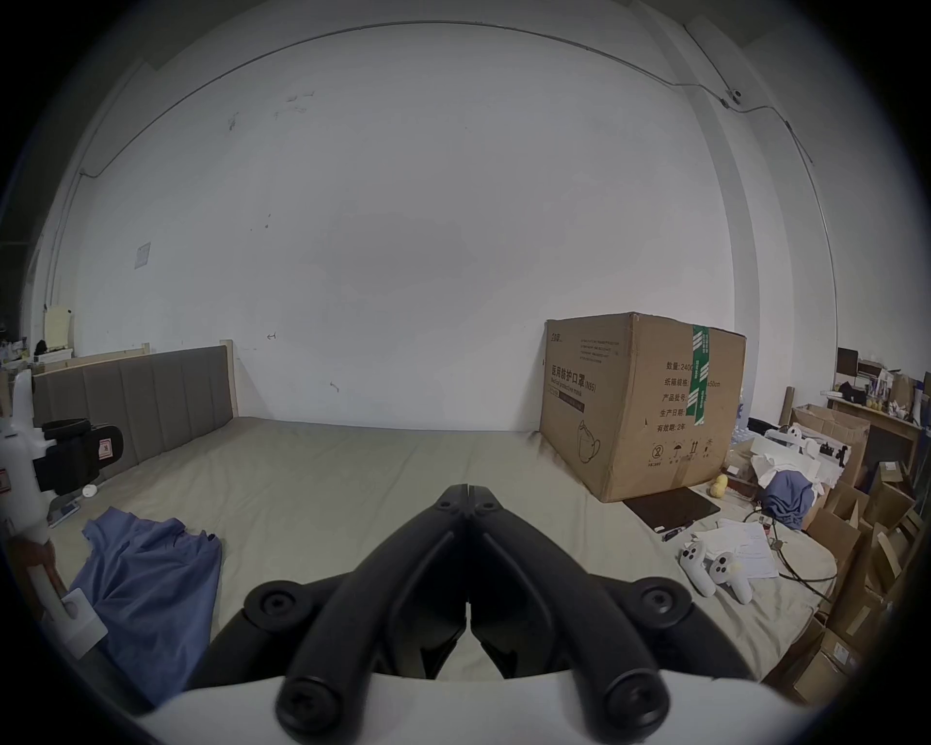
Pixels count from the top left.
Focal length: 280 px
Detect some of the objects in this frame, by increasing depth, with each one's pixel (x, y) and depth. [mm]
dark brown flat board: [665, 511]; 543 mm
large cardboard box: [635, 404]; 591 mm

